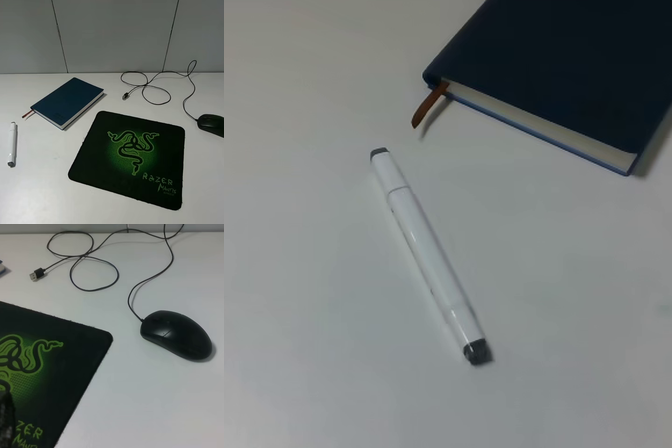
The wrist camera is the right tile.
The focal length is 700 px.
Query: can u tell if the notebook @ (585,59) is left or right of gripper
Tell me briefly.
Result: Hmm, right.
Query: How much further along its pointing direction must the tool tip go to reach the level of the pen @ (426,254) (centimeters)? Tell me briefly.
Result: Still 28.4 cm.
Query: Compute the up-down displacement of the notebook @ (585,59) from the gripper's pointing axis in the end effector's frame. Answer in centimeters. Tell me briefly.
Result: That's 2.0 cm up, gripper frame.
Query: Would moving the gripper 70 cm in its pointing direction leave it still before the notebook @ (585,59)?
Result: No
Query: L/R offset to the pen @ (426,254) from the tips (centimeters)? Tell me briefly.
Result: It comes to 1.3 cm left.
